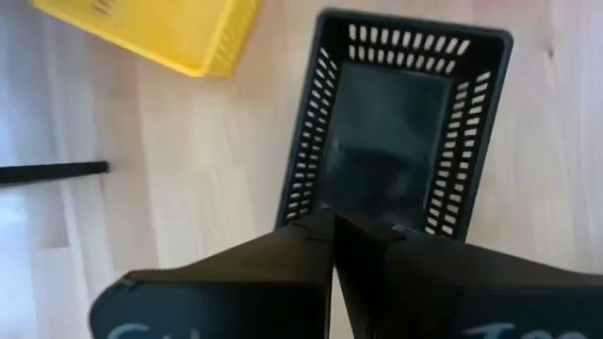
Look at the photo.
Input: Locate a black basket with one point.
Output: [392, 132]
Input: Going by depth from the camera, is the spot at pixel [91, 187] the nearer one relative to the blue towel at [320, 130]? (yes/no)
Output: no blue towel in this image
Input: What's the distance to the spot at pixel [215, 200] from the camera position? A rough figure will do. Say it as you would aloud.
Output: two hundred fifty-eight millimetres
